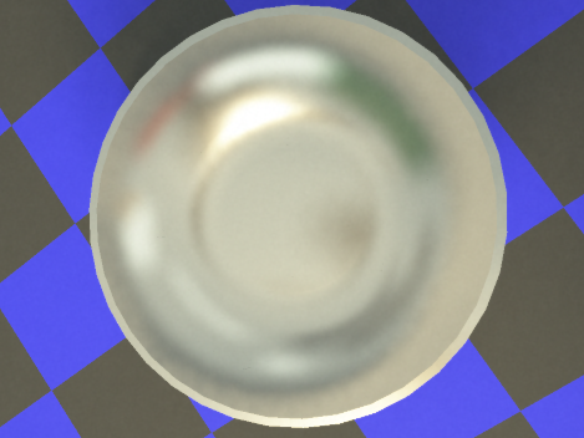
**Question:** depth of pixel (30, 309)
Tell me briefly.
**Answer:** From the viewpoint of this photo, pixel (30, 309) is 21.0cm away.

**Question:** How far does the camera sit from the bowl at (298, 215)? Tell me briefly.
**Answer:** In this image, the depth of the bowl at (298, 215) is roughly 19.0cm.

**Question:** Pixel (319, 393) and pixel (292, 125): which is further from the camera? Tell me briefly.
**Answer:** Between pixel (319, 393) and pixel (292, 125), the object deeper in the scene is pixel (292, 125).

